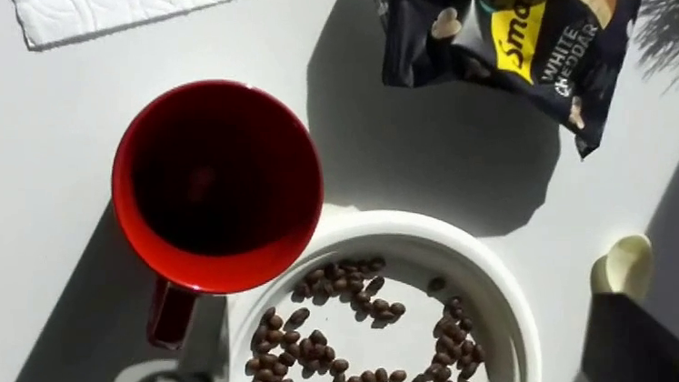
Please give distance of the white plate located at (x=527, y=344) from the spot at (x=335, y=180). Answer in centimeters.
~16.9 cm
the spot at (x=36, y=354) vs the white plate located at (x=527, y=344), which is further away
the white plate located at (x=527, y=344)
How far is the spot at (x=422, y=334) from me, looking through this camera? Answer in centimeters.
~44.1 cm
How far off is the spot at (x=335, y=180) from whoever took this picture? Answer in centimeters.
~41.1 cm
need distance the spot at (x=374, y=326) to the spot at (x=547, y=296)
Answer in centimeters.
~12.8 cm
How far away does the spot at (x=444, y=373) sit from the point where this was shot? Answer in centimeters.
~44.5 cm
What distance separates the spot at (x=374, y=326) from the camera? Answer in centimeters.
~42.9 cm
